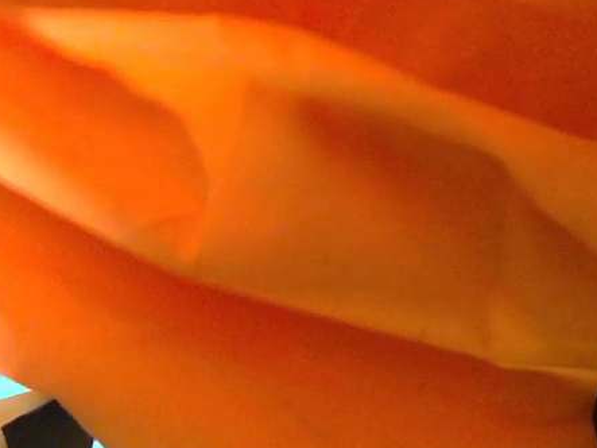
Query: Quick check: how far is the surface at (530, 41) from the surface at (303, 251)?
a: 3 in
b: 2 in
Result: b: 2 in
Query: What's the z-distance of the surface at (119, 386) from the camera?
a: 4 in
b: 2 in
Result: a: 4 in
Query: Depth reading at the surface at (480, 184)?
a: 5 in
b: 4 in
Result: b: 4 in
